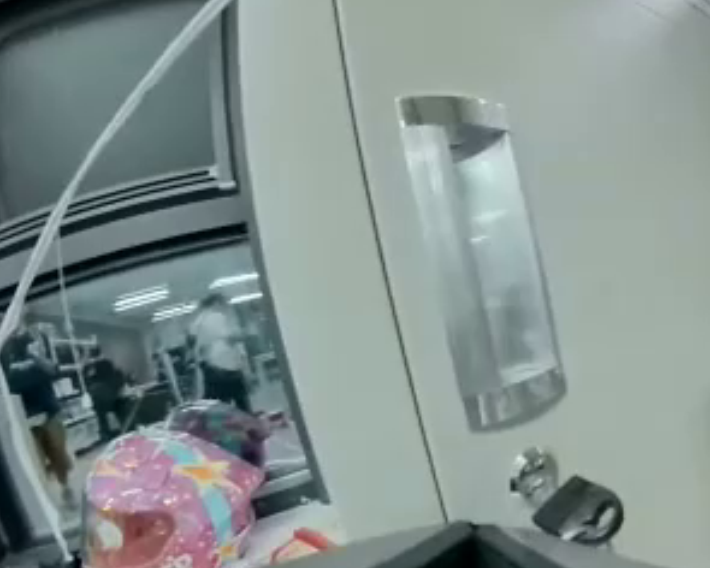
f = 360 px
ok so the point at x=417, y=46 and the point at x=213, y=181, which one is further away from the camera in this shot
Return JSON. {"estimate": "point at x=213, y=181"}
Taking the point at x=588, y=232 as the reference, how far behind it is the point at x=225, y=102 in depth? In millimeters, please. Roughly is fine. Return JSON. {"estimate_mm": 716}
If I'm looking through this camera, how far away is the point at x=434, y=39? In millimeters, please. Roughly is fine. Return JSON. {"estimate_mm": 142}
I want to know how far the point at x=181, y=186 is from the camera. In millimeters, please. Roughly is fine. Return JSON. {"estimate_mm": 805}
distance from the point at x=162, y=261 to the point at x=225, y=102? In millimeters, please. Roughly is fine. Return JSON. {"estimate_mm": 378}
